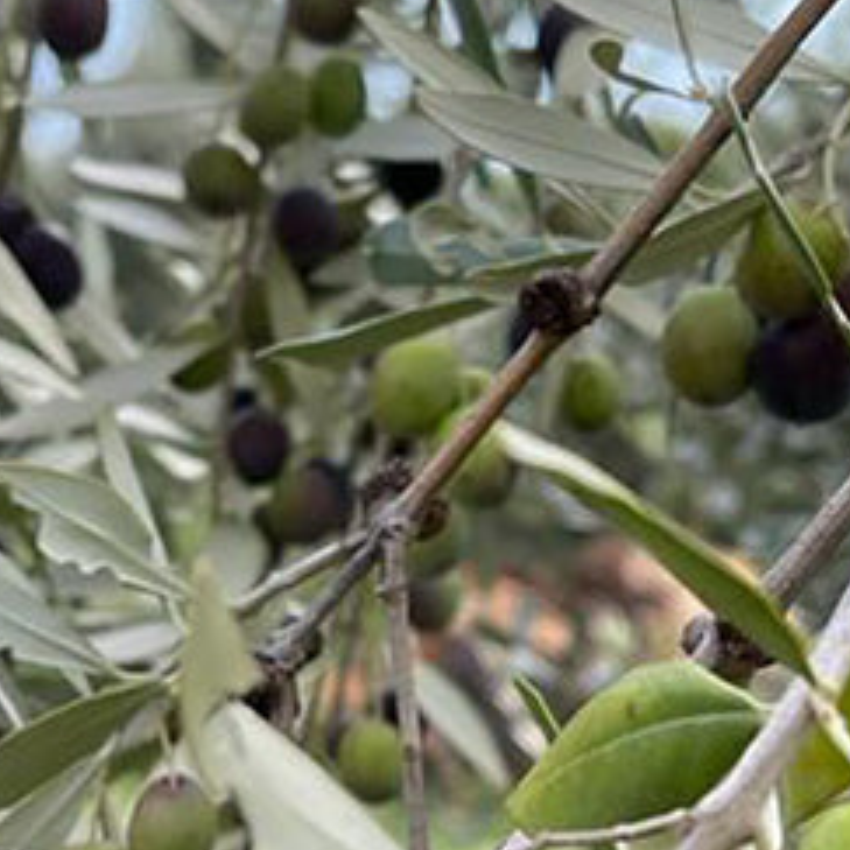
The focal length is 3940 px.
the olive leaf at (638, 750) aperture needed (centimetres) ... 1.3
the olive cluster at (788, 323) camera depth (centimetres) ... 58.5
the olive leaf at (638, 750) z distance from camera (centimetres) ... 37.3
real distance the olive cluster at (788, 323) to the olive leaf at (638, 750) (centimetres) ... 22.4
